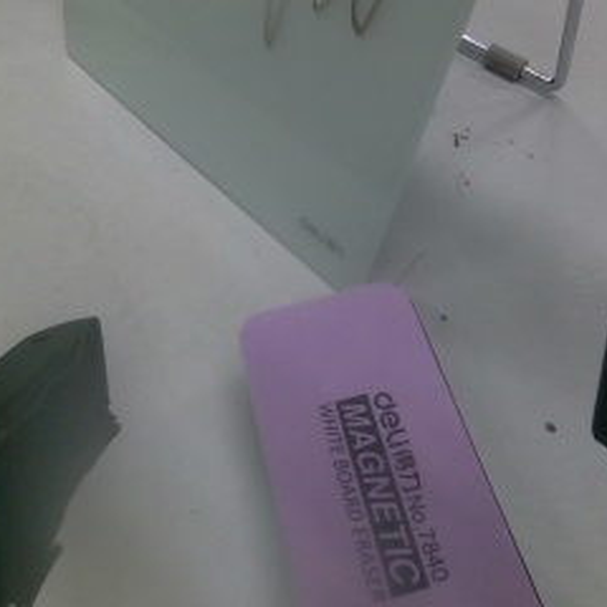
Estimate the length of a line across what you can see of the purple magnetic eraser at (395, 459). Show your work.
Physical size ≈ 4.9 cm
Opposite edges: (273, 487), (471, 442)
Size in pixels = √((471 − 273)² + (487 − 442)²) = 203 px
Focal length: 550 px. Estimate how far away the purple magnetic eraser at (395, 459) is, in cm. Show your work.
Depth = focal length × physical size / size in pixels = 550 × 4.9 / 203 = 13.3 cm
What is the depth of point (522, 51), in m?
0.267
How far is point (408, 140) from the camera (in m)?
0.150
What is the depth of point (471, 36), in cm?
27.7
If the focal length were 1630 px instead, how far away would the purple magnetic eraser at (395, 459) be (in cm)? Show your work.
Depth = focal length × physical size / size in pixels = 1630 × 4.9 / 203 = 39.3 cm
